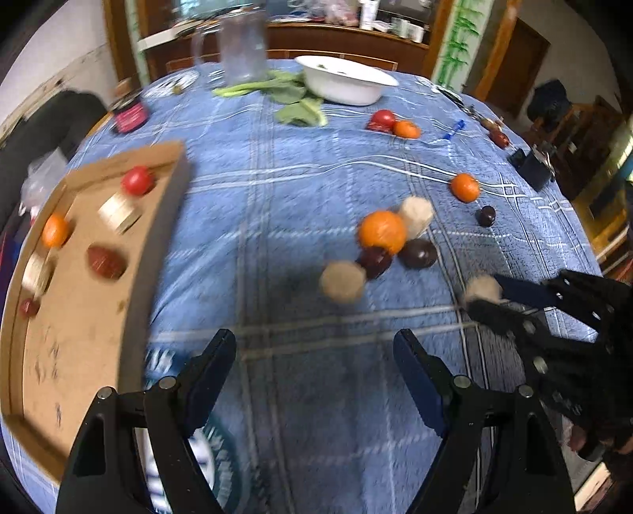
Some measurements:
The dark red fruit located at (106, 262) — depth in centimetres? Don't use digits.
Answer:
Thirteen centimetres
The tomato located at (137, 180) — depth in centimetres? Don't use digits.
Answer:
Seventeen centimetres
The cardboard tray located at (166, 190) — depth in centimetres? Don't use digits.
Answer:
Fifteen centimetres
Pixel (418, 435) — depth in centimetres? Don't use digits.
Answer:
Twelve centimetres
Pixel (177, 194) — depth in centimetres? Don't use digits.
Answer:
Seventeen centimetres
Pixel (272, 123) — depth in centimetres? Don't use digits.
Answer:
Twenty-five centimetres
